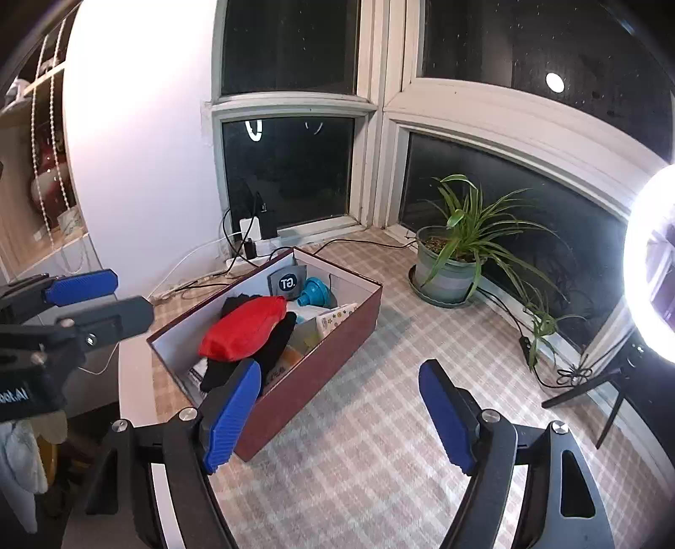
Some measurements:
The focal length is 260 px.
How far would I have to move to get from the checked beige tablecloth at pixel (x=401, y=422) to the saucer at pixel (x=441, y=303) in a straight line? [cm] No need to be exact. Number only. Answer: 27
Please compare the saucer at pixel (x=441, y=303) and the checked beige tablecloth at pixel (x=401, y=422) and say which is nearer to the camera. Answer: checked beige tablecloth
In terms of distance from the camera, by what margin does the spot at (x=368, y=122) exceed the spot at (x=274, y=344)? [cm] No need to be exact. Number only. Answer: 26
